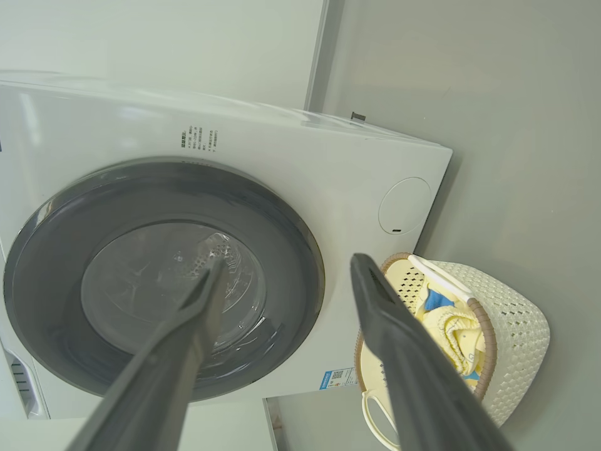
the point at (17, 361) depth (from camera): 47.6 cm.
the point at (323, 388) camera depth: 72.2 cm.
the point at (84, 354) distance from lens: 48.5 cm.
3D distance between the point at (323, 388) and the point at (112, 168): 63.4 cm.
